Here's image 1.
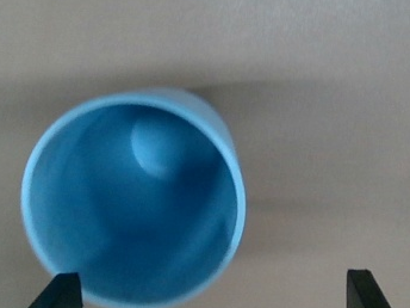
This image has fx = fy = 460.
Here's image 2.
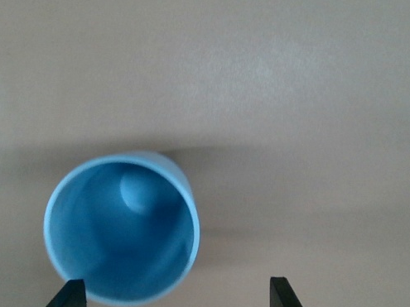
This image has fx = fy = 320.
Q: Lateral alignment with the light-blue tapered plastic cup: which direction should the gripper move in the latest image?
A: left
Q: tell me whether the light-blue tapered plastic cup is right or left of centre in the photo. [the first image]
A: left
